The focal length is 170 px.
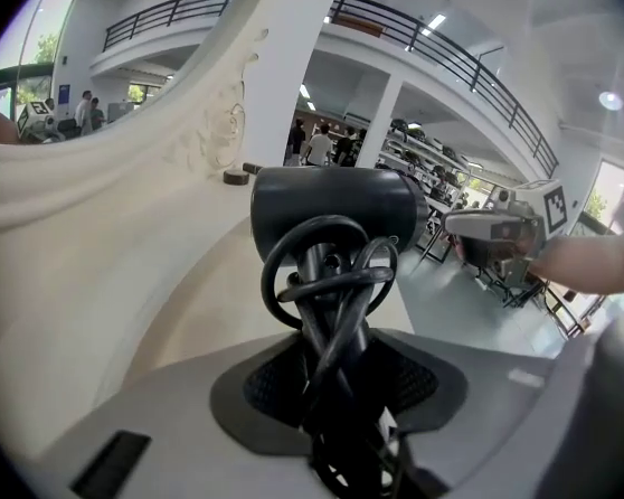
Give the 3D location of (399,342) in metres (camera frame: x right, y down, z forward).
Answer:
(0.046, 0.050, 0.076)

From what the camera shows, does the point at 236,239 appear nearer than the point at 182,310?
No

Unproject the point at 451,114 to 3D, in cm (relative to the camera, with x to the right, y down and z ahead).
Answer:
(229.6, -232.9, 182.8)

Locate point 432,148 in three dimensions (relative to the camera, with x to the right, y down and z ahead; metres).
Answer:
(2.012, -1.754, 2.198)

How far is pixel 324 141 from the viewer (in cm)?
304.5

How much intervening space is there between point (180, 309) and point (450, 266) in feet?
10.109

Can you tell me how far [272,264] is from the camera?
9.7 cm

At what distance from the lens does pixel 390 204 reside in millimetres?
101

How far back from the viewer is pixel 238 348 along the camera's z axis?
3.15 inches

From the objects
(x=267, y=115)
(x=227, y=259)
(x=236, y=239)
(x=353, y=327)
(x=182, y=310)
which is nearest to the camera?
(x=353, y=327)

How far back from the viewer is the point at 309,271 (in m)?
0.099

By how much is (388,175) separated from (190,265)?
17.5 cm

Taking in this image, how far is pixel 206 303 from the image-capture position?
19.5 cm

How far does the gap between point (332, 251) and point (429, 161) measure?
3.574 m

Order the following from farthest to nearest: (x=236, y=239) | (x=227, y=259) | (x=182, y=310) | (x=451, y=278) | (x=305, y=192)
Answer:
(x=451, y=278)
(x=236, y=239)
(x=227, y=259)
(x=182, y=310)
(x=305, y=192)

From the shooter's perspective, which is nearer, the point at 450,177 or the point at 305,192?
the point at 305,192

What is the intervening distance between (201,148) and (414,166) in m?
3.194

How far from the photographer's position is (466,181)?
2479mm

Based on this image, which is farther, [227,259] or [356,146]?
[356,146]

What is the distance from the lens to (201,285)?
8.40 inches

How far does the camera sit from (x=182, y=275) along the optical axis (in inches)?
4.82

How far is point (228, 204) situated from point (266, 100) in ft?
1.184

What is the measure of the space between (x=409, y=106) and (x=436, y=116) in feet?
1.784
